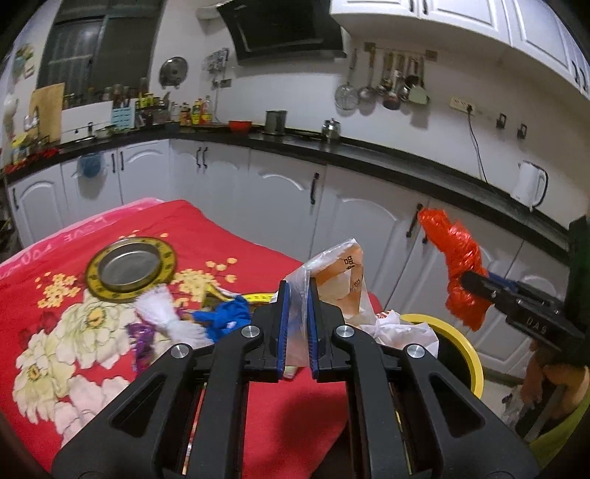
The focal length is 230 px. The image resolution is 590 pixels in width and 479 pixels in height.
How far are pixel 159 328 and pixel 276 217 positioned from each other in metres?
0.828

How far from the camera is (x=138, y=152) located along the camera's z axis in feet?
3.898

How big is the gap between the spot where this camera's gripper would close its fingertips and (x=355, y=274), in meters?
0.038

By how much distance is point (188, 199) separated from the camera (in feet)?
4.771

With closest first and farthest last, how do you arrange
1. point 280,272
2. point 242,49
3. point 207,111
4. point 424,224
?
1. point 424,224
2. point 280,272
3. point 242,49
4. point 207,111

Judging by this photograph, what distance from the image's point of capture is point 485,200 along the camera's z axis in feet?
1.891

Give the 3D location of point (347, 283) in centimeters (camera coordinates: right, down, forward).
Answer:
(3.1, 2.9, 13.2)

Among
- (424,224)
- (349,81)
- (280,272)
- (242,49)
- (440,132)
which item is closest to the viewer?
(424,224)

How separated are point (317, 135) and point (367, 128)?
0.304 m

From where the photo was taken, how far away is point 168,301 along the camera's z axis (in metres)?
0.274

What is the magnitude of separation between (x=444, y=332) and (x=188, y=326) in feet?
1.621

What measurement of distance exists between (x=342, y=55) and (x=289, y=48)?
0.365 meters

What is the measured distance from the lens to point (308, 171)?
868 millimetres

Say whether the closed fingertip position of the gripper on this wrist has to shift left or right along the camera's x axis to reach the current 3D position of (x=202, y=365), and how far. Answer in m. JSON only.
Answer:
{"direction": "left", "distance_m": 0.031}

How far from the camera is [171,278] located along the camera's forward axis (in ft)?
1.138

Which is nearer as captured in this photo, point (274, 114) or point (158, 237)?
point (158, 237)

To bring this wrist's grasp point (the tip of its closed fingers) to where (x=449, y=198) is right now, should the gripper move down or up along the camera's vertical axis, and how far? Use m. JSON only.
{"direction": "up", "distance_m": 0.150}

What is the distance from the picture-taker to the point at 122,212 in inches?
21.04

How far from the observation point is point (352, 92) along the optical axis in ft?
3.653

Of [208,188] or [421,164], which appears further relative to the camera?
[208,188]

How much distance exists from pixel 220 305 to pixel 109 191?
4.679ft

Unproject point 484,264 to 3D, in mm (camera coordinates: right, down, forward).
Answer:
(657, 102, 577)

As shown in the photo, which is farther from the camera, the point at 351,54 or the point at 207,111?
the point at 207,111

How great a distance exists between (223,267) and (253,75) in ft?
5.528

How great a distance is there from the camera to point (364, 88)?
1.070m

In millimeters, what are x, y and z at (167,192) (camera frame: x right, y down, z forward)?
(-955, -319, 1501)

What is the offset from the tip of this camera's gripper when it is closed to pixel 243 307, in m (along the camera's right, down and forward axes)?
(-0.066, 0.059, 0.147)
